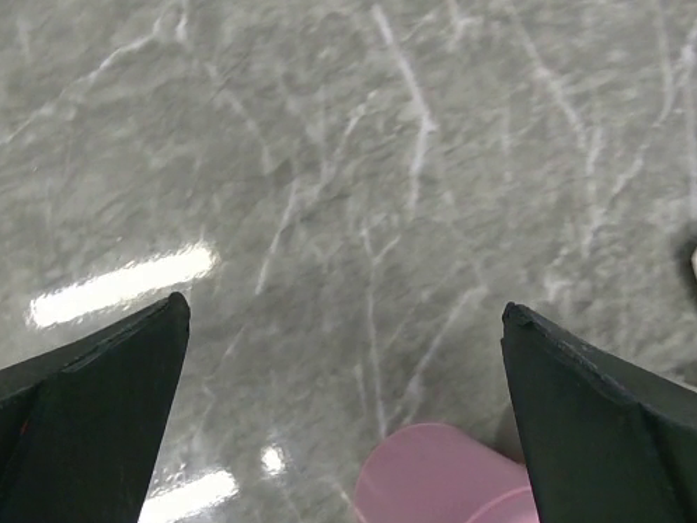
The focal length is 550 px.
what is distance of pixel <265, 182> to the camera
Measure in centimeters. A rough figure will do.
Pixel <265, 182> sits about 38 cm away.
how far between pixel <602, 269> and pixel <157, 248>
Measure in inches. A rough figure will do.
The distance is about 13 in.
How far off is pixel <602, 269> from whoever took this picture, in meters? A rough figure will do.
0.44 m, roughly.
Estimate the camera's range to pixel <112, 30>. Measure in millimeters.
Close to 357 mm.
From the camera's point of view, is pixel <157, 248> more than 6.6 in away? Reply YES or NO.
YES
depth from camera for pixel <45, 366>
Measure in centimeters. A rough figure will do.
That's 10 cm.
